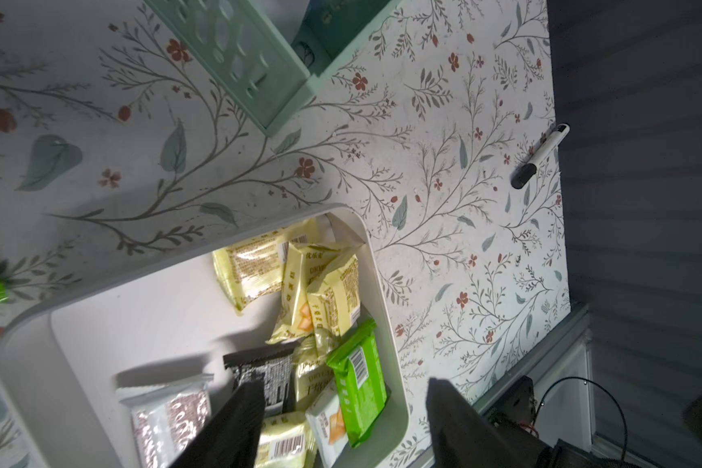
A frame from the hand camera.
In the gripper's forward direction, the gap from the tips to the green packet @ 356,375 measures 0.08 m.
I need to move sideways to line up with the green packet @ 356,375, and the move is 0.01 m right.
